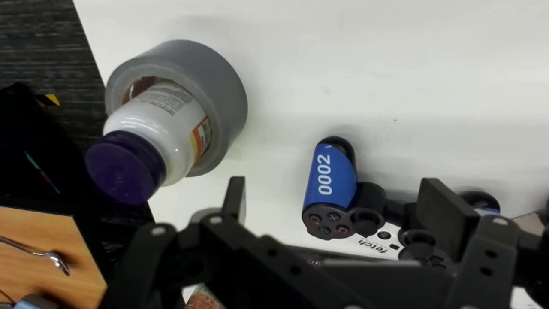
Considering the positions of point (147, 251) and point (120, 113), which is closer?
point (147, 251)

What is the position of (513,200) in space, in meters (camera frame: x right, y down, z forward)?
(0.197, 0.038, 0.260)

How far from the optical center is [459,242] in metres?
0.13

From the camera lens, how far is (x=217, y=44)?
248mm

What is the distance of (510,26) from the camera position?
0.20 m

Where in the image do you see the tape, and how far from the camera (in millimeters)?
[214, 82], 234 millimeters

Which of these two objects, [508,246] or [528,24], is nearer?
[508,246]

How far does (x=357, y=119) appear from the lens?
0.25m

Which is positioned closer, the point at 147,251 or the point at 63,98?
the point at 147,251

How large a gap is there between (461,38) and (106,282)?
679 mm

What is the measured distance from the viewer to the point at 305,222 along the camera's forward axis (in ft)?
0.89

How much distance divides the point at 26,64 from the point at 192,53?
1.46 m

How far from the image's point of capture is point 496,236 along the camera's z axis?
0.10m

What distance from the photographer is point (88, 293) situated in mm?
643

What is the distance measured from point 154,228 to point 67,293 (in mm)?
741

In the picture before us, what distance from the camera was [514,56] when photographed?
20.5 centimetres

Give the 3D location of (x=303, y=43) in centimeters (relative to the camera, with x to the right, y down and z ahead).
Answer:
(2.1, -8.2, 23.2)

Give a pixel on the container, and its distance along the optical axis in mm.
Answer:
(150, 124), 199 mm

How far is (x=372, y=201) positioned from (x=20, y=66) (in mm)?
1615
